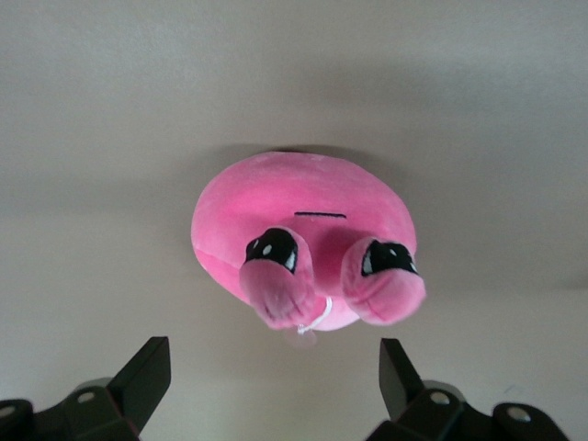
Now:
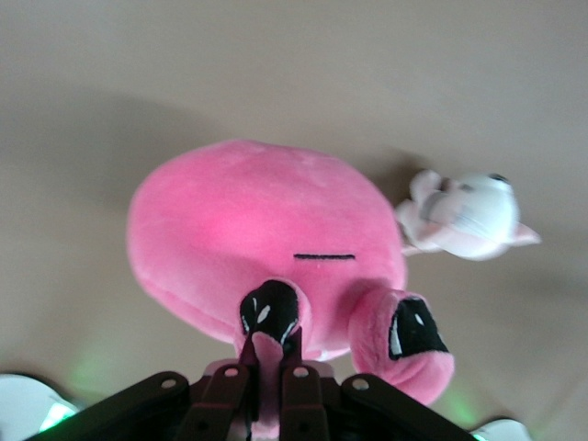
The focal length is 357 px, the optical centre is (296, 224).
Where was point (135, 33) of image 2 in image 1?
[358, 149]
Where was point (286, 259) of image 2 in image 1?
moved
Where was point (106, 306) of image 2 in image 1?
[325, 429]
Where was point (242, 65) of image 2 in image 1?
[486, 153]
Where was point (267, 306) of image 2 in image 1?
moved
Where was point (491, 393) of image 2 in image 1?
out of view
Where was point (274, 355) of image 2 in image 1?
moved
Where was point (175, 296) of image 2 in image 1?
moved
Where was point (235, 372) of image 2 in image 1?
on the gripper
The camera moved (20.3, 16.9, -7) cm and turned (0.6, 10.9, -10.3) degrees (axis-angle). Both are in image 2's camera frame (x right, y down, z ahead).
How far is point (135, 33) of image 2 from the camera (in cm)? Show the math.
Same point in image 1: (358, 149)
Lens distortion: small
Without the rotation = (358, 149) rotated by (-0.6, -10.9, 10.3) degrees = (302, 160)
Disparity in x = 302 − 135 = 167 px
Pixels from centre = 302 − 296 = 6 px
Depth = (focal length × move right − pixels from centre × move ahead) ÷ disparity = (357 × 20.3 − 6 × (-7)) ÷ 167 = (7247.1 − (-42)) ÷ 167 = 7289.1 ÷ 167 = 43.6 cm
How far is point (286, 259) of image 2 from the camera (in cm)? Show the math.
Same point in image 1: it moved, so can't triangulate
Depth ≈ 18.8 cm
